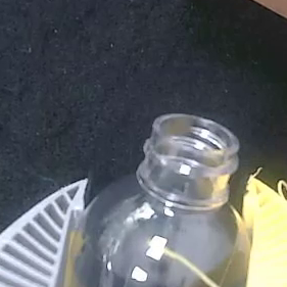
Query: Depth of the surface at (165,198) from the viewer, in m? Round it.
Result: The distance between the lens and the surface at (165,198) is 0.11 m.
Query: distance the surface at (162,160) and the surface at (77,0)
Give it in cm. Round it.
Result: Going straight from the surface at (162,160) to the surface at (77,0) covers 8 cm.
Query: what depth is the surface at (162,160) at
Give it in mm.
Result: The camera sees the surface at (162,160) at a depth of 114 mm.
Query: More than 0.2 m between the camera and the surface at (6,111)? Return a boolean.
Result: false
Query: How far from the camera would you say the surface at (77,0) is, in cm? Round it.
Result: The surface at (77,0) appears at a camera distance of 16 cm.
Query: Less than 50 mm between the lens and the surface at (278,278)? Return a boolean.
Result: false
